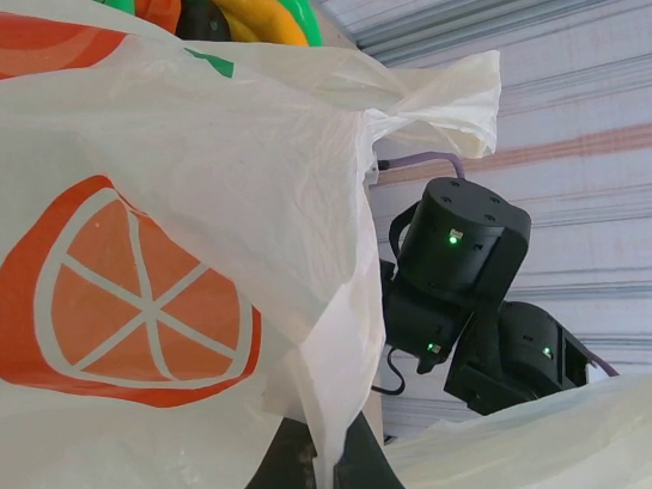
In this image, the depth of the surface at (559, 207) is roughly 0.739 metres.
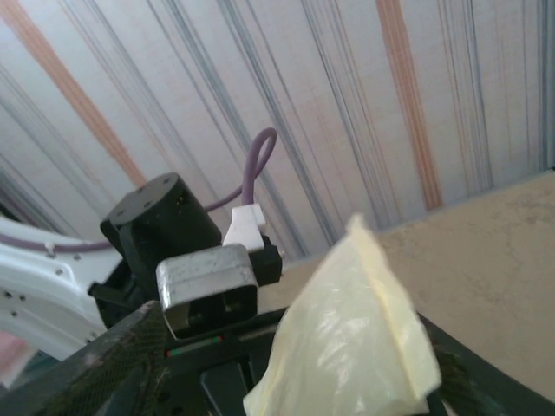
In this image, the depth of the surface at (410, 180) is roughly 0.686 metres.
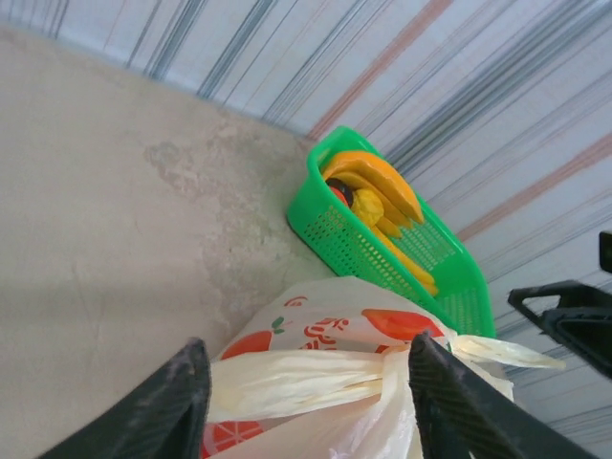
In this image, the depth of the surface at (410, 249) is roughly 0.693 metres.
